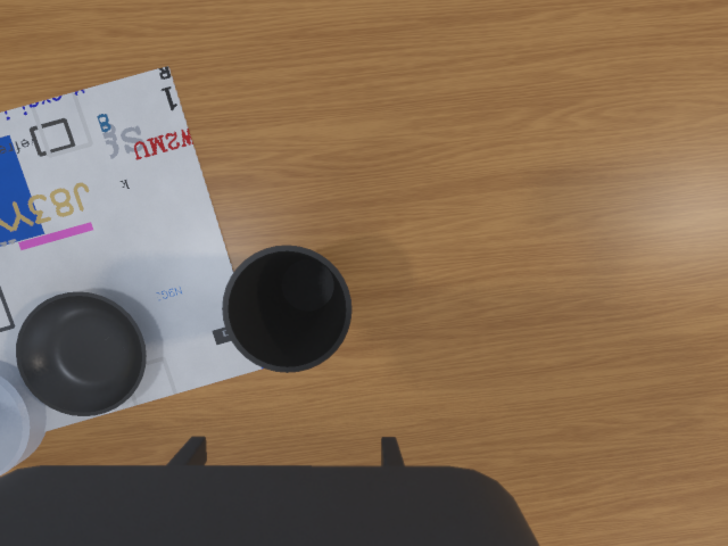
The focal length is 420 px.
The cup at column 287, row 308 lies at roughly 0.31 m from the camera.
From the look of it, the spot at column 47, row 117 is 0.31 m from the camera.
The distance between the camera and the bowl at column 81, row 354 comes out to 0.32 m.
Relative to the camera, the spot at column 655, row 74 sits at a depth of 0.32 m.
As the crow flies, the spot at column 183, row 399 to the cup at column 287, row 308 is 0.11 m.
